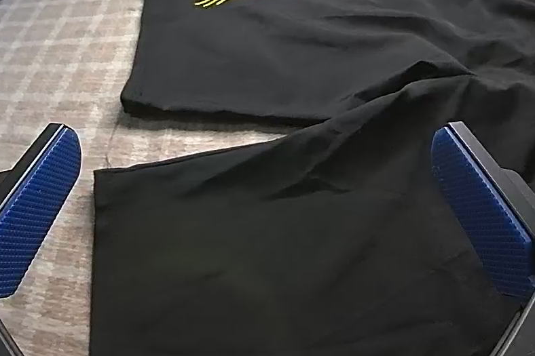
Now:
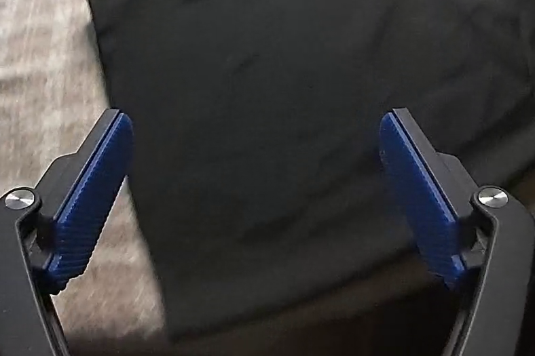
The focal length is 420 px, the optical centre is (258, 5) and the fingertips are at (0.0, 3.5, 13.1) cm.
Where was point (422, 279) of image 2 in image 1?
out of view
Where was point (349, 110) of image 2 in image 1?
[286, 341]
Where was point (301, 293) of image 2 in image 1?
out of view
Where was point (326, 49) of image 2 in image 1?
[288, 281]
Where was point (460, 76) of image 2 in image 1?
[401, 331]
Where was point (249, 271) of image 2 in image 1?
out of view
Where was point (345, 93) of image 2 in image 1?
[289, 325]
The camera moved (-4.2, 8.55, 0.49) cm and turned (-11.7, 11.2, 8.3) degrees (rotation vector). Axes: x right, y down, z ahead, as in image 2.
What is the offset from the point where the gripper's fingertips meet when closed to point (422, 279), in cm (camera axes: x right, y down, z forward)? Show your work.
Match in image 1: out of view, so can't triangulate
Estimated depth ≈ 13.8 cm
Right of the camera ≈ 6.9 cm
Down from the camera ≈ 11.5 cm
From the fingertips = (right, down, depth) - fingertips = (6.9, 11.5, 13.8) - (0.0, 3.5, 13.1) = (6.9, 8.0, 0.7) cm
Would closing now pinch that exact spot? no
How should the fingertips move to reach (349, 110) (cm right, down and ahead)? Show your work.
Match in image 1: (286, 341)
Lens distortion: too large to triangulate
Estimated depth ≈ 19.5 cm
Right of the camera ≈ 4.4 cm
Down from the camera ≈ 5.1 cm
From the fingertips = (right, down, depth) - fingertips = (4.4, 5.1, 19.5) - (0.0, 3.5, 13.1) = (4.4, 1.6, 6.4) cm
Would closing now pinch that exact spot? no
